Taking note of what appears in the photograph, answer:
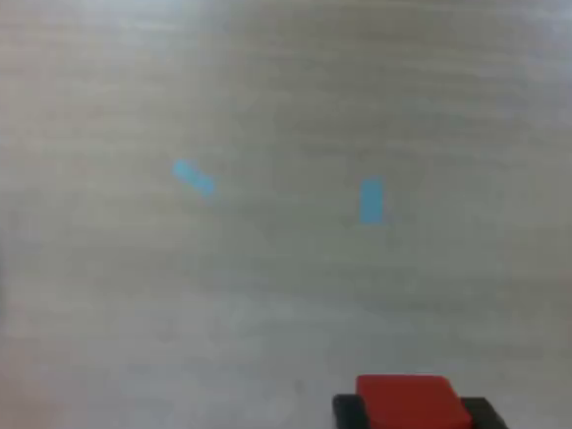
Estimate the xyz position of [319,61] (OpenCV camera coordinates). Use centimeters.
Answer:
(1.6, -7.2, 28.6)

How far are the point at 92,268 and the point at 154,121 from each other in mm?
88

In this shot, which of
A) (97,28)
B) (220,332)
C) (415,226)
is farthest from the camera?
(220,332)

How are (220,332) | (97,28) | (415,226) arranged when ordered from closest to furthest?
(97,28) < (415,226) < (220,332)

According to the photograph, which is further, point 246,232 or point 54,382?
point 54,382

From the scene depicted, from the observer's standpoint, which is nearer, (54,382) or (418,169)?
(418,169)

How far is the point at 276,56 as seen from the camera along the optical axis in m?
0.29

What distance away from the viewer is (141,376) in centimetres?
34.5

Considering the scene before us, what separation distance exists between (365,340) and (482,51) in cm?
16.2

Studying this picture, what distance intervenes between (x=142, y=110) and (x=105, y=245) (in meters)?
0.07

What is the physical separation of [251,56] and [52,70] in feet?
0.31

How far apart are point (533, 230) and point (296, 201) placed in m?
0.12

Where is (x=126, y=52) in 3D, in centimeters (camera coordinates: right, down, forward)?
(-7.5, -7.6, 28.8)

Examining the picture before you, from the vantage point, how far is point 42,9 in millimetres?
283

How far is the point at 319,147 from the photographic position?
0.982 feet

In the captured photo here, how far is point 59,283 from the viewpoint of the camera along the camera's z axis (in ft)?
1.08

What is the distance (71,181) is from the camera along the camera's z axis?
309 millimetres

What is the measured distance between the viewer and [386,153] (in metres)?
0.30

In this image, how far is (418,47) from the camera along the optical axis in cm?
28.3

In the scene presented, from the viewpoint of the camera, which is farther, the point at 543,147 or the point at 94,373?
the point at 94,373

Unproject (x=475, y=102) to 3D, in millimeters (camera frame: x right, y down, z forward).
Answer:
(91, -54, 290)

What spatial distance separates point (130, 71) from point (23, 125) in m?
0.06

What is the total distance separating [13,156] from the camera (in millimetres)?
306
